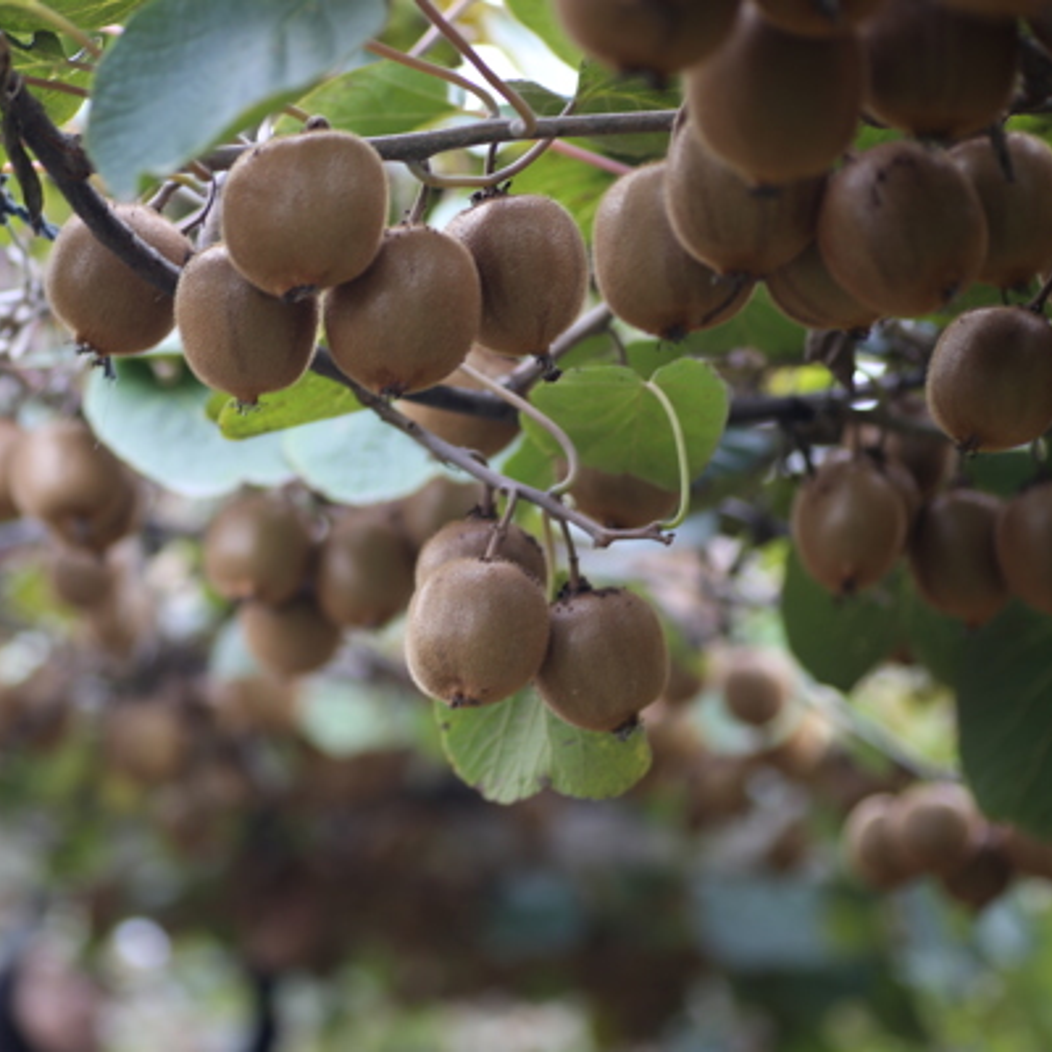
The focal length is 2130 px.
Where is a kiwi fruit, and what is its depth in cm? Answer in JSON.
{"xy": [903, 230], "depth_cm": 62.3}
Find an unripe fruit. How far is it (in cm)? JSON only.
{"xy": [656, 264], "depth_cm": 67.8}
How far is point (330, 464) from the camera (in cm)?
102.3
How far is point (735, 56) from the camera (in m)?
0.586
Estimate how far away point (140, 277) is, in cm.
71.6
